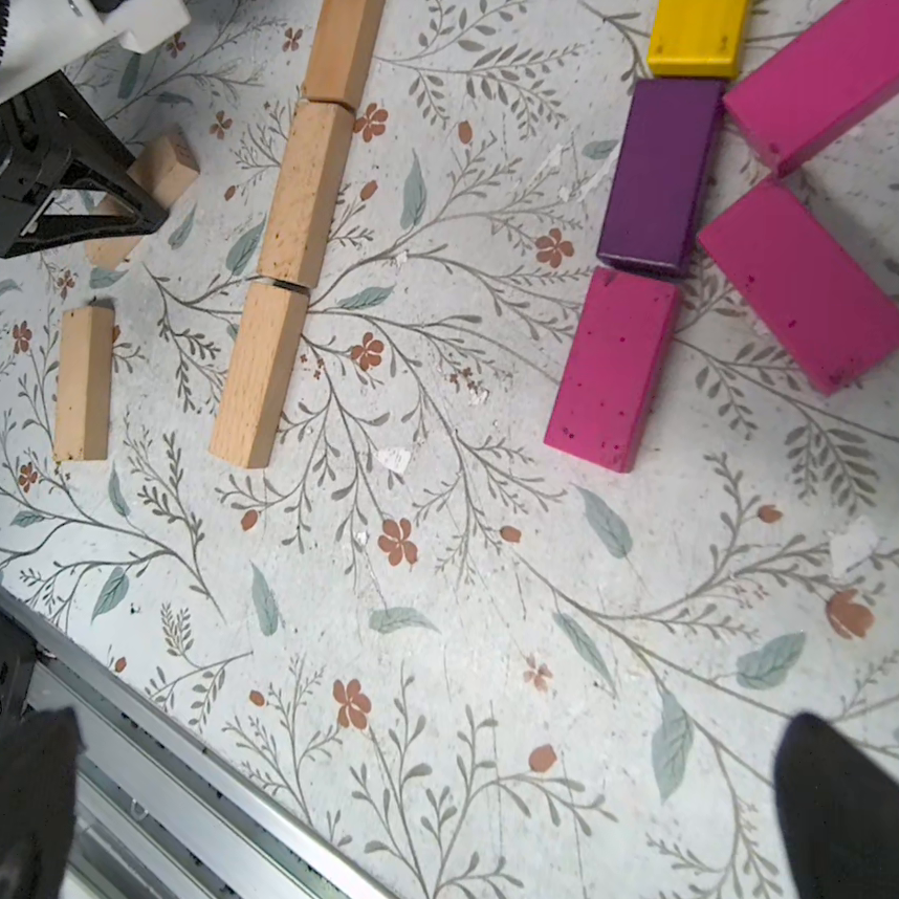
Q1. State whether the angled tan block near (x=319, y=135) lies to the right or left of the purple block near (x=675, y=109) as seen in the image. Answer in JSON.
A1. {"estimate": "left"}

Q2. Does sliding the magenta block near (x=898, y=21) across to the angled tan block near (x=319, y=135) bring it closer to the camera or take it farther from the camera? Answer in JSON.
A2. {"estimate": "farther"}

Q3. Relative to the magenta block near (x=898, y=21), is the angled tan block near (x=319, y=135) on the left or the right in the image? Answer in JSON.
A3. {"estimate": "left"}

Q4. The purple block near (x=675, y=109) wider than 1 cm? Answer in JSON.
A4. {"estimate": true}

